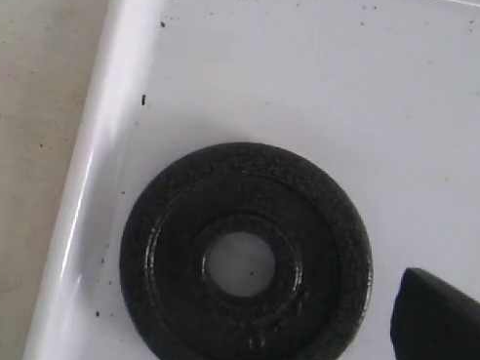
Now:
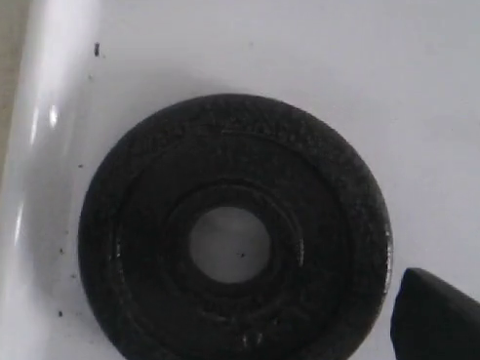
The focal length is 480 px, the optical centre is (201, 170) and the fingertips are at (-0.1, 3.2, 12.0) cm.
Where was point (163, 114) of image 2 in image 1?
[196, 155]
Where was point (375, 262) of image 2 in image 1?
[358, 284]
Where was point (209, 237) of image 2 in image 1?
[226, 257]
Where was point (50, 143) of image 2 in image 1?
[101, 173]
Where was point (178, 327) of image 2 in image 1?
[197, 324]
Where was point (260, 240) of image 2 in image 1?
[267, 262]
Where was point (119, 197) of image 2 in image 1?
[156, 219]
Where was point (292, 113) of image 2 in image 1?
[298, 161]
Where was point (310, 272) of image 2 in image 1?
[306, 289]
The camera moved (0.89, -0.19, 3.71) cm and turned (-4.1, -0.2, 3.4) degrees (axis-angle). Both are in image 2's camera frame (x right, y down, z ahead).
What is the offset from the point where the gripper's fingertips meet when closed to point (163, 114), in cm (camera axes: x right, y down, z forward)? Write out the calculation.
In image 1: (196, 155)
Lens distortion: small
Without the rotation = (196, 155) rotated by (4.1, 0.2, -3.4) degrees = (196, 121)
Disparity in x = 196 - 163 = 33 px
Pixels from centre = 196 - 201 = -5 px
Depth = (focal length × move right - pixels from centre × move ahead) / disparity = (480 × 0.89 - (-5) × 3.71) / 33 = (427.2 - (-18.55)) / 33 = 445.75 / 33 = 13.5 cm
Right of the camera = (x - centre x) × depth / focal length = (163 - 201) × 13.5 / 480 = -1.1 cm
Down from the camera = (y - centre y) × depth / focal length = (114 - 170) × 13.5 / 480 = -1.6 cm
Offset = (right, down, depth) - fingertips = (-1.1, -1.6, 13.5) - (-0.1, 3.2, 12.0) = (-1.0, -4.8, 1.5) cm
Is that point where the fingertips would close? no
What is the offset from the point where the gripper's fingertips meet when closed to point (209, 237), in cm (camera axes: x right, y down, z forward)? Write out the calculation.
In image 1: (226, 257)
Lens distortion: small
Without the rotation = (226, 257) rotated by (4.1, 0.2, -3.4) degrees = (231, 220)
Disparity in x = 231 - 209 = 22 px
Pixels from centre = 231 - 201 = 30 px
Depth = (focal length × move right - pixels from centre × move ahead) / disparity = (480 × 0.89 - 30 × 3.71) / 22 = (427.2 - 111.3) / 22 = 315.9 / 22 = 14.4 cm
Right of the camera = (x - centre x) × depth / focal length = (209 - 201) × 14.4 / 480 = 0.2 cm
Down from the camera = (y - centre y) × depth / focal length = (237 - 170) × 14.4 / 480 = 2.0 cm
Offset = (right, down, depth) - fingertips = (0.2, 2.0, 14.4) - (-0.1, 3.2, 12.0) = (0.3, -1.2, 2.4) cm
Is that point where the fingertips would close? no
